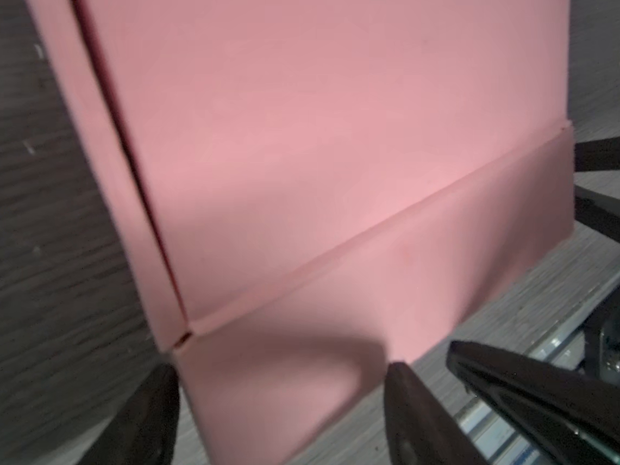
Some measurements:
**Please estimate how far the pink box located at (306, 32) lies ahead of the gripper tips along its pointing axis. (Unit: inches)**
0.6 in

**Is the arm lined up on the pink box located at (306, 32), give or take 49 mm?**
No

